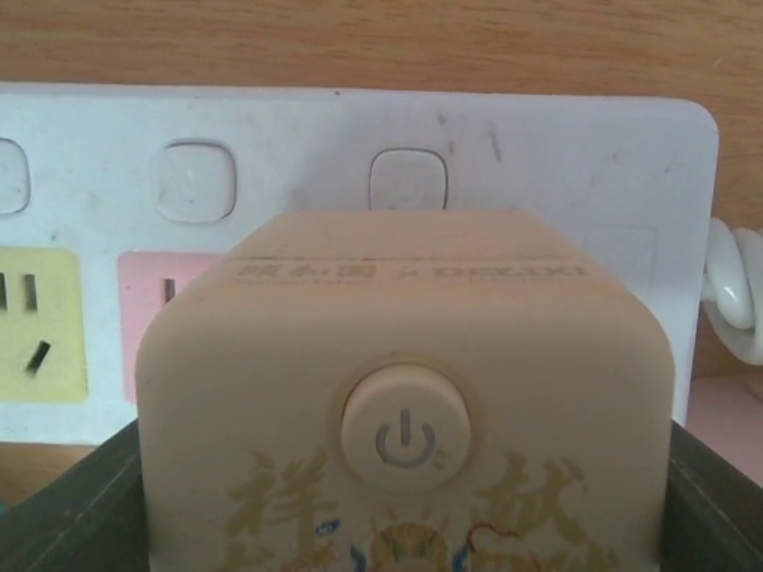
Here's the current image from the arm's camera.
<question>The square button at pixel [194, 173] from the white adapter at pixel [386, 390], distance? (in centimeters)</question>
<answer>7.5 centimeters.</answer>
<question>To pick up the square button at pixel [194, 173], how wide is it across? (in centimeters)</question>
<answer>1.6 centimeters.</answer>
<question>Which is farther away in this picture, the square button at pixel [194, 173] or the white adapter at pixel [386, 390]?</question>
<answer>The square button.</answer>
